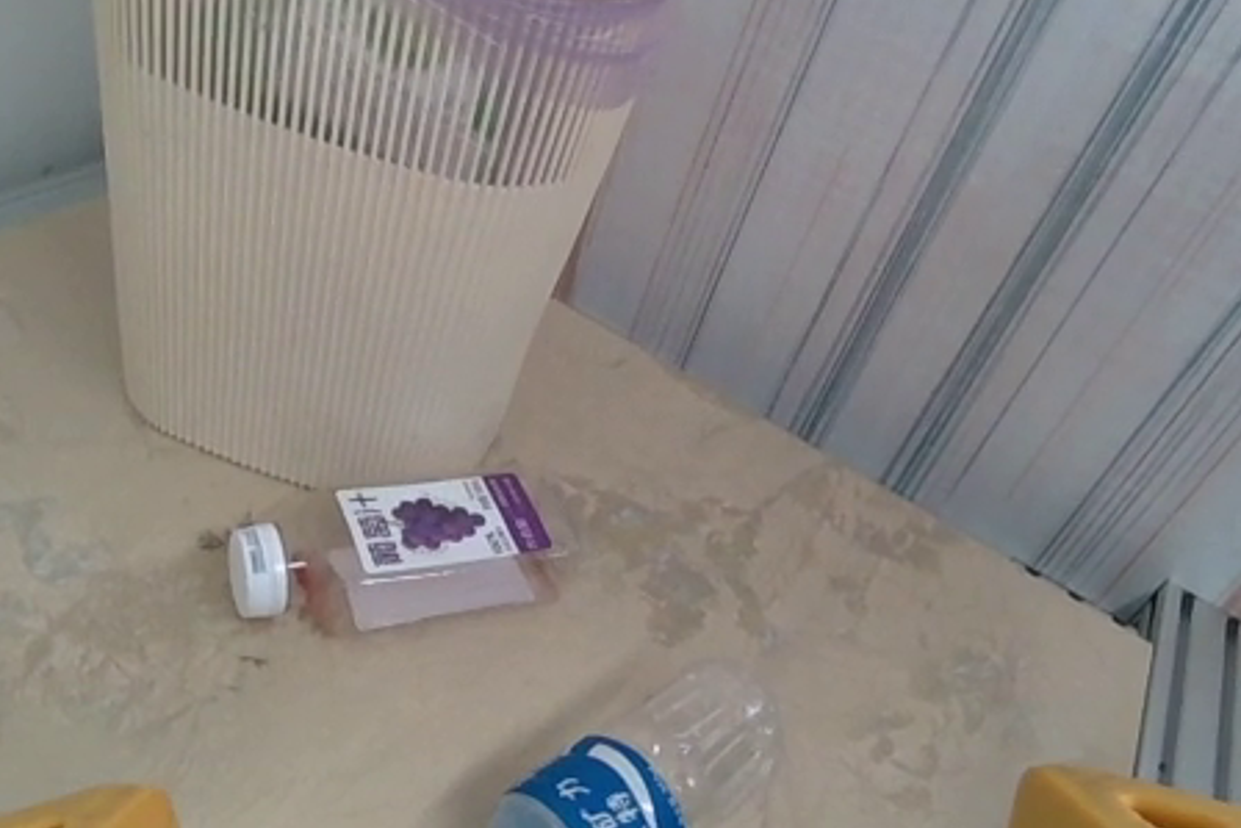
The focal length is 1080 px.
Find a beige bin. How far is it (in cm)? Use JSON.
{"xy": [375, 67], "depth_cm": 40.6}
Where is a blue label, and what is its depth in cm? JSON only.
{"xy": [602, 787], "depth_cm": 39.3}
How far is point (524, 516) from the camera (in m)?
0.522
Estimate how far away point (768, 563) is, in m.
0.609
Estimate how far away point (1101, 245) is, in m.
0.632
